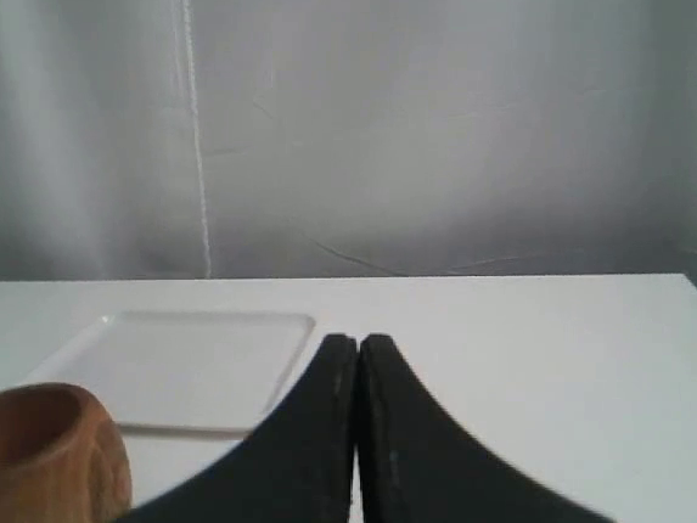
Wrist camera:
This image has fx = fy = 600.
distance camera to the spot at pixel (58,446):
32 centimeters.
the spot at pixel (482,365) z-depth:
54 centimeters.
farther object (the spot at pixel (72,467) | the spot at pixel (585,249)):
The spot at pixel (585,249).
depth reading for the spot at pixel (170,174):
84 centimeters.
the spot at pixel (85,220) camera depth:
88 centimeters.
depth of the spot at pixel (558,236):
79 centimeters.
